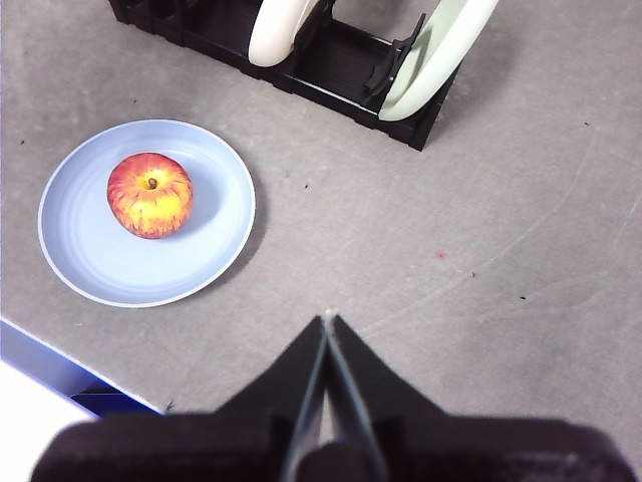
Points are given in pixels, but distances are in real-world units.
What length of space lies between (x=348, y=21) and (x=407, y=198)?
0.847 ft

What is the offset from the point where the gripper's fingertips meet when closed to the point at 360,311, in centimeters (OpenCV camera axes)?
(3.1, 4.5, 30.7)

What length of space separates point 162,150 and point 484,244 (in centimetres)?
35.8

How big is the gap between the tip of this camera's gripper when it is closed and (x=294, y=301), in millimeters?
309

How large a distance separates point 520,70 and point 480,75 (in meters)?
0.053

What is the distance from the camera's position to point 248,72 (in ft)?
1.751

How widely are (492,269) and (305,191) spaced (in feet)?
0.694

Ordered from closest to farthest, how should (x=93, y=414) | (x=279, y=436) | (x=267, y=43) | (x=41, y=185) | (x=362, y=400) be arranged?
1. (x=279, y=436)
2. (x=362, y=400)
3. (x=93, y=414)
4. (x=267, y=43)
5. (x=41, y=185)

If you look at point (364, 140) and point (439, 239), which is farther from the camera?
point (364, 140)

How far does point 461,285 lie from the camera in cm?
45.8

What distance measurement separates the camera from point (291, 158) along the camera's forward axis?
0.501 metres

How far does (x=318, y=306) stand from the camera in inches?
17.29

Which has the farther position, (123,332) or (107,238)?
(107,238)

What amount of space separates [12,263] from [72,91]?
20.5 centimetres

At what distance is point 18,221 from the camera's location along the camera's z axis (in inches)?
17.51

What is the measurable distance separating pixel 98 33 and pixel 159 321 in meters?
0.366

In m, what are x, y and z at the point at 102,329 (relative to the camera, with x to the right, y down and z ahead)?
(-0.205, 0.082, 0.413)

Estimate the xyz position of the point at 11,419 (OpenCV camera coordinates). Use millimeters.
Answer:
(-273, 154, 387)

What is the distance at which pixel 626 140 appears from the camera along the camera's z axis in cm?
54.4

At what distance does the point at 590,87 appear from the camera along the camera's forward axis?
0.572 meters

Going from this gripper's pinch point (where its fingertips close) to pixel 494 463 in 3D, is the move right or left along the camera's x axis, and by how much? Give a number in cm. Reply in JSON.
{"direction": "right", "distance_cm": 1.9}

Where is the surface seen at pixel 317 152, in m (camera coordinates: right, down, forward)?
(-0.013, -0.098, 0.506)

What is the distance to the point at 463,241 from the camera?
0.477 m

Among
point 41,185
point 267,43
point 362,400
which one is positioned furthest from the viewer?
point 41,185

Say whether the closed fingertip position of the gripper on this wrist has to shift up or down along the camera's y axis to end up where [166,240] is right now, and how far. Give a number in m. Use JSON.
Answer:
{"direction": "up", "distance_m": 0.025}

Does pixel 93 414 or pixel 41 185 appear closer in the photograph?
pixel 93 414

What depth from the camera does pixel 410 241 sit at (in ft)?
1.551
